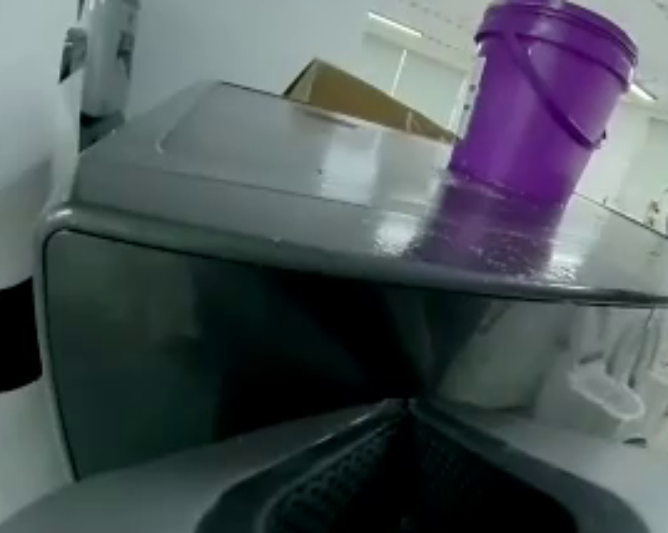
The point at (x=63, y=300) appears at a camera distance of 7.9 cm.
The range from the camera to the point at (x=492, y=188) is 27.4 cm.
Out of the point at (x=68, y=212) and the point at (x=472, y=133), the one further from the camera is the point at (x=472, y=133).
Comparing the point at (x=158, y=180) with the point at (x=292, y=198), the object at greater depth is the point at (x=292, y=198).
